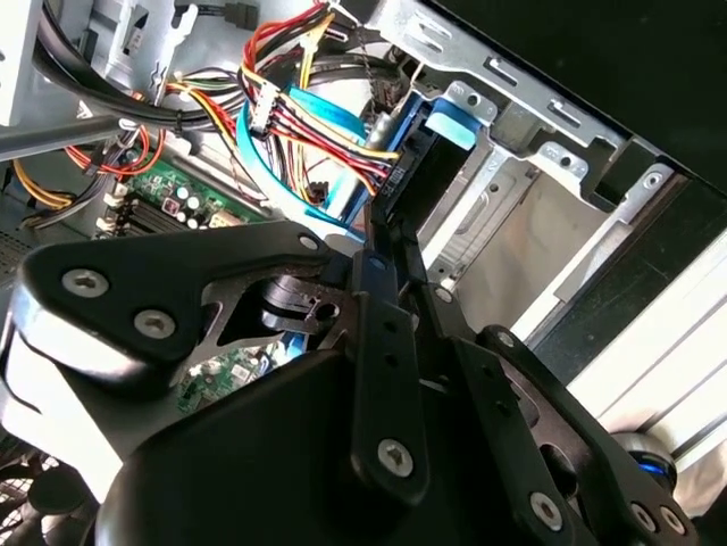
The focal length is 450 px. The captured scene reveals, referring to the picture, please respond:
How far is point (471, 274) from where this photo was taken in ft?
1.024

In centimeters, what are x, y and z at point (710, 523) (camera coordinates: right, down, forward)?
(49.3, 35.8, 63.1)

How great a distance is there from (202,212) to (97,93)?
109 mm

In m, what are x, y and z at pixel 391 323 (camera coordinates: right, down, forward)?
(0.006, 0.011, 0.097)

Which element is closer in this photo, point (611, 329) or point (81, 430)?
point (81, 430)

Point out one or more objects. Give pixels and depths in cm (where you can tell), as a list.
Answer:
- blue ribbon cable [267,171]
- disk [426,159]: 15.3 cm

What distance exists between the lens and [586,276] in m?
0.146

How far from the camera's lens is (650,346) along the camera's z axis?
340mm

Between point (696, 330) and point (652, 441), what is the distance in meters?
0.105

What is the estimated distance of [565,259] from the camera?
0.158 m

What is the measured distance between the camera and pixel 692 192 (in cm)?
12.7

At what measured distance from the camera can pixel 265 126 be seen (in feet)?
0.489

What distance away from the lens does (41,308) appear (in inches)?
2.57

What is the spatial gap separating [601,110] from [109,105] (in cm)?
22.5

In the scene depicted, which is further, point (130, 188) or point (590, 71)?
point (130, 188)

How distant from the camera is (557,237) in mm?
197

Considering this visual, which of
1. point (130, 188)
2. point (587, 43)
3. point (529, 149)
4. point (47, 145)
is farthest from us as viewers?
point (130, 188)
